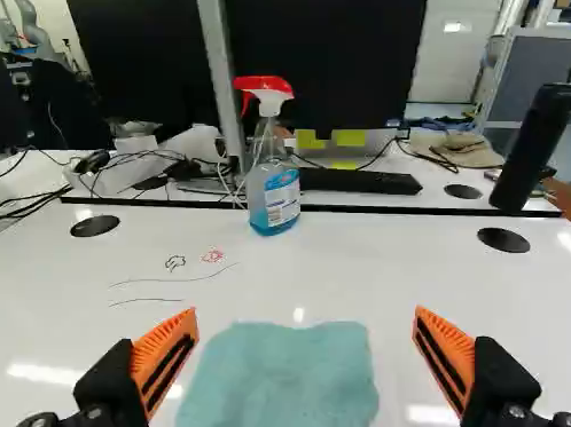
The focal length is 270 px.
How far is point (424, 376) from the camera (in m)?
0.306
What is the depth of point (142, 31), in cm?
49.3
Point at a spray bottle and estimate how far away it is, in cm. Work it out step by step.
Pixel: (272, 182)
Opposite edges: (262, 75), (278, 231)
Size in pixels = sqrt((278 - 262)^2 + (231 - 75)^2) = 157 px
Actual size ≈ 26.1 cm
Depth = focal length * actual size / size in pixels = 270 * 26.1 / 157 = 44.9 cm
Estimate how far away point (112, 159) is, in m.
0.758
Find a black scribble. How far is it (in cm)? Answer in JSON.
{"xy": [228, 267], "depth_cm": 46.6}
